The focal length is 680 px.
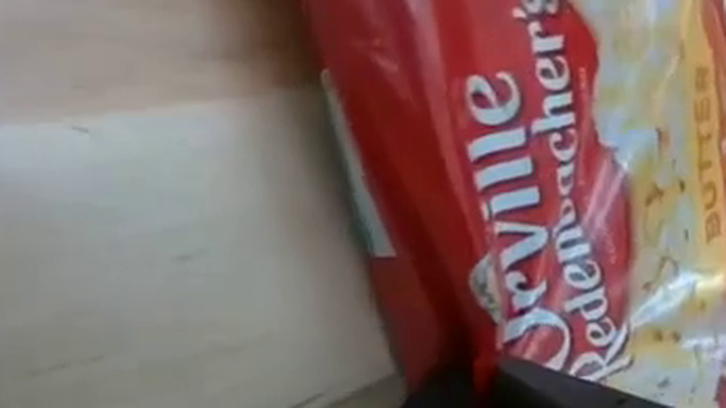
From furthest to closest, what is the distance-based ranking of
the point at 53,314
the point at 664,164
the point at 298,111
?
the point at 664,164
the point at 298,111
the point at 53,314

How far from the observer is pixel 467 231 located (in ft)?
0.315

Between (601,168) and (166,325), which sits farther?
(601,168)

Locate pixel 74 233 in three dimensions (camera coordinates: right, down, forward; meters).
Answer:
(-0.032, 0.003, 0.077)

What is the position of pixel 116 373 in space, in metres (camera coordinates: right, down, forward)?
(-0.029, 0.020, 0.079)

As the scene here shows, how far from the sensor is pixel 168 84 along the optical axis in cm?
8.4

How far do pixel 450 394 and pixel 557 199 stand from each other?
0.037 m

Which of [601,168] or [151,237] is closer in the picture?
[151,237]

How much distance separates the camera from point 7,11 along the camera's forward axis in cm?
7.4

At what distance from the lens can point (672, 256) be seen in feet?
0.403

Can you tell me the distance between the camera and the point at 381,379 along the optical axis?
10.3 cm

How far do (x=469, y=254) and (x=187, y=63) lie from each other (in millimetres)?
45

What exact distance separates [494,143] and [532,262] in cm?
1.9

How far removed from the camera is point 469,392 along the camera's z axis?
3.46 inches

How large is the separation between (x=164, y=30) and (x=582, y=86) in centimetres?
6.4

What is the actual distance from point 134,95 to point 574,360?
0.076 meters

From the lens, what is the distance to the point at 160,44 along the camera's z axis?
0.274 ft

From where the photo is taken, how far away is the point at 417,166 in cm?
9.5

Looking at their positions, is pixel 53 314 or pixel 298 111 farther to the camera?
pixel 298 111

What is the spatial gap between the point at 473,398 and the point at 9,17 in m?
0.068

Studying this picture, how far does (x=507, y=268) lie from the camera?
10.0cm

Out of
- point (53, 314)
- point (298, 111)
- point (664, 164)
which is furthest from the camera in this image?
point (664, 164)

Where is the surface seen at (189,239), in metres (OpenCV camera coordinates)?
(-0.021, 0.005, 0.085)
